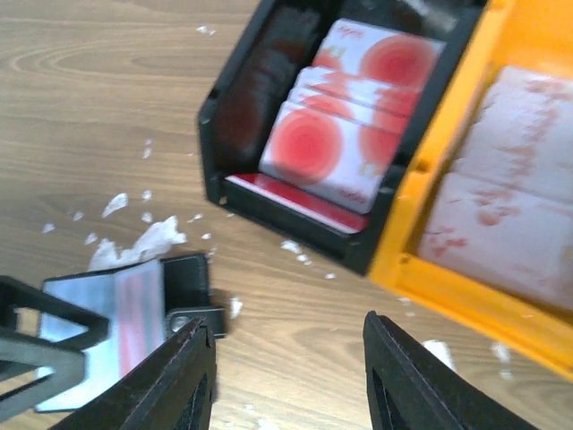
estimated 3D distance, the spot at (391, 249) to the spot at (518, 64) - 12.9 centimetres
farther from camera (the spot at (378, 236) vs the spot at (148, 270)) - the spot at (148, 270)
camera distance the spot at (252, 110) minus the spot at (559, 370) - 6.2 centimetres
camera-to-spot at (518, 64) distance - 19.5 centimetres
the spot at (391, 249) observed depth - 17.7 centimetres
